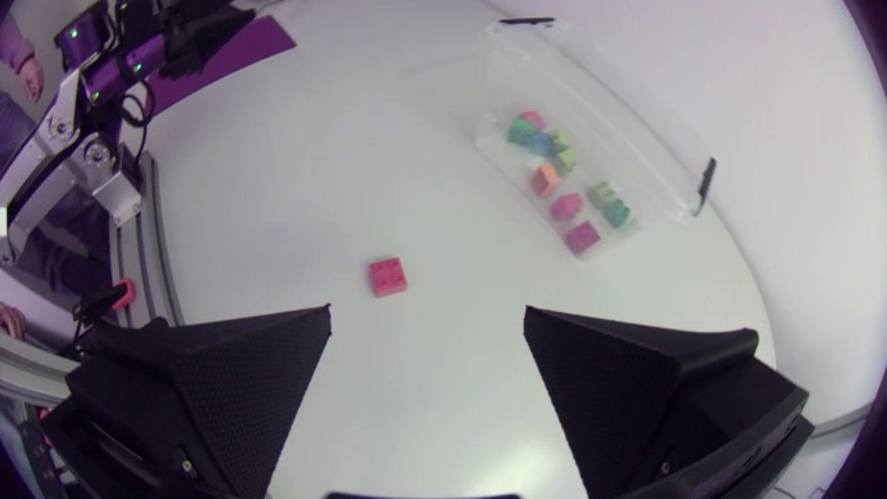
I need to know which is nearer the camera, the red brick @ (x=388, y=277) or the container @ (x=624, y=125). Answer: The red brick.
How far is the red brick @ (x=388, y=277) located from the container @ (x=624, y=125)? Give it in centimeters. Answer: 36.6 cm.
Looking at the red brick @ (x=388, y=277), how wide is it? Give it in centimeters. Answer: 3.8 cm.
